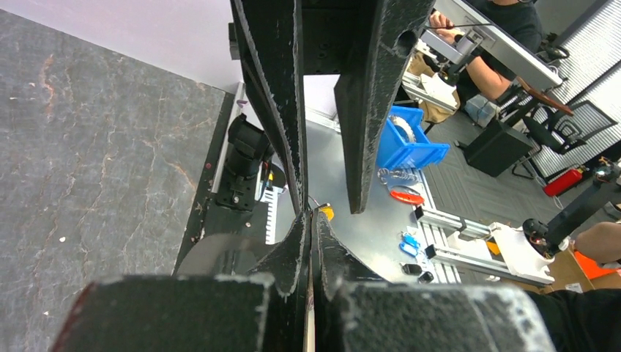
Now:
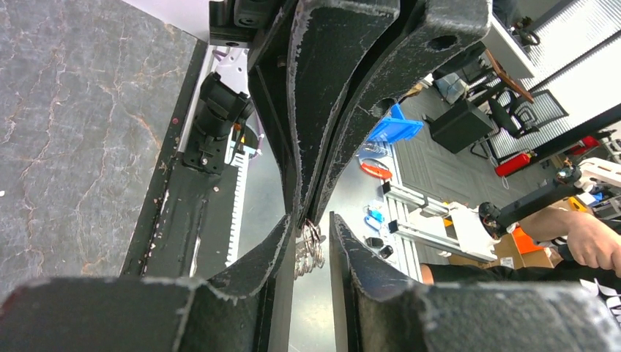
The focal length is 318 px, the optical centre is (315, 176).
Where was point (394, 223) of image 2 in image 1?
[431, 248]
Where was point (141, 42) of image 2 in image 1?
[177, 100]
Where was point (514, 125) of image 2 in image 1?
[556, 140]
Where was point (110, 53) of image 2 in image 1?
[151, 112]
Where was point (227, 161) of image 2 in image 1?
[257, 198]
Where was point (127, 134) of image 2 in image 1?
[166, 180]
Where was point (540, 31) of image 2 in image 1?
[568, 44]
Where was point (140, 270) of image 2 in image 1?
hidden
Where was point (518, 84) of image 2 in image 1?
[552, 98]
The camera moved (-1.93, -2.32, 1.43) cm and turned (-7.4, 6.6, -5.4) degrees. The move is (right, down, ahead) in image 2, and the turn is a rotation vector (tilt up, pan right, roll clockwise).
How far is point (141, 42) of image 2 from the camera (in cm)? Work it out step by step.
Match in image 1: (177, 100)
Lens distortion: small
With the camera's turn undone = (177, 100) rotated by (7.4, -6.6, 5.4) degrees = (134, 33)
Shift in y = 33 - 42 = -9 px, too small to triangulate
Depth ≈ 61.8 cm
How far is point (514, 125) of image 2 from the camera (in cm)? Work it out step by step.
Match in image 1: (556, 140)
Lens distortion: small
With the camera's turn undone = (556, 140) rotated by (7.4, -6.6, 5.4) degrees = (510, 122)
Shift in x = 510 - 514 = -4 px, too small to triangulate
Depth ≈ 356.7 cm
